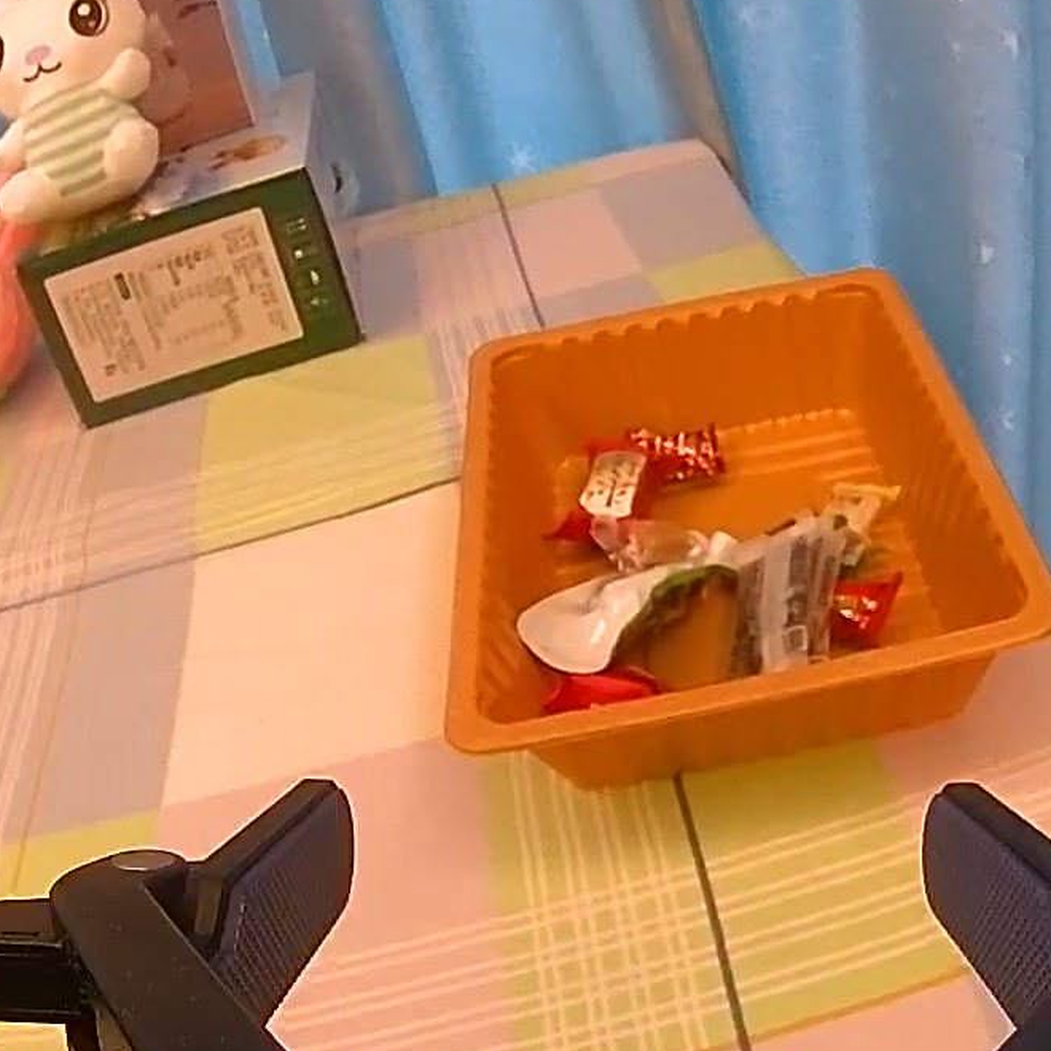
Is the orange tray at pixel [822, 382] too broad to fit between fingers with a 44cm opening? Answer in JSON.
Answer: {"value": false}
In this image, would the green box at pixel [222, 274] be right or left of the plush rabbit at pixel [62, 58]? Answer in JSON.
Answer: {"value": "right"}
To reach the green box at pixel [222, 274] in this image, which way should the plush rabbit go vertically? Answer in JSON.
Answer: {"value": "down"}
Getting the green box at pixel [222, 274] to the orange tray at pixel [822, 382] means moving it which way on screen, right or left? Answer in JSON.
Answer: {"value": "right"}
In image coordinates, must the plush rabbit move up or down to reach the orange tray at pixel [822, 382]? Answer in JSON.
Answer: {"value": "down"}
